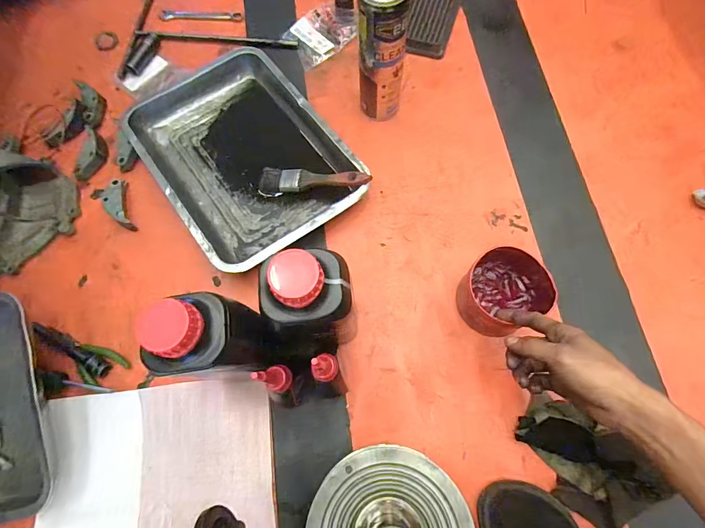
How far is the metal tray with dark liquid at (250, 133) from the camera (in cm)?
58.3
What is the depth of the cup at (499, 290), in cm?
48.2
